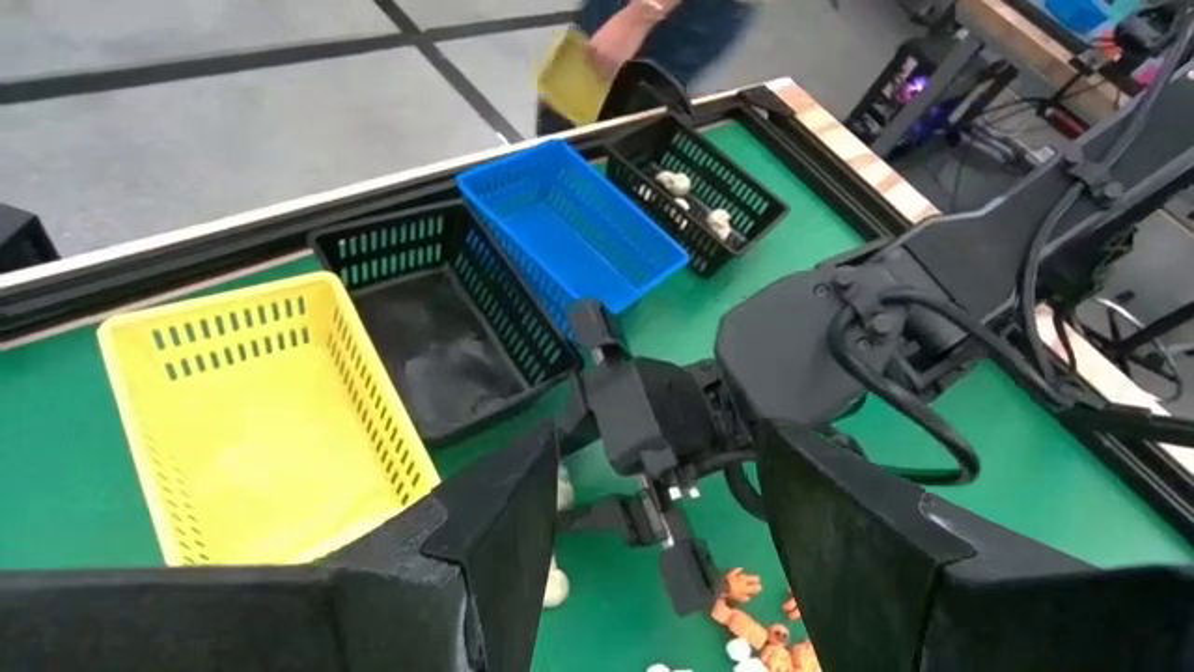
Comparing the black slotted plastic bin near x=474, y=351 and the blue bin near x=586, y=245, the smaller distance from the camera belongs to the black slotted plastic bin.
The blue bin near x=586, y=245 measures 6.0 inches across.
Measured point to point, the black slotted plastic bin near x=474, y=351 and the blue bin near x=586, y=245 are 6.1 inches apart.
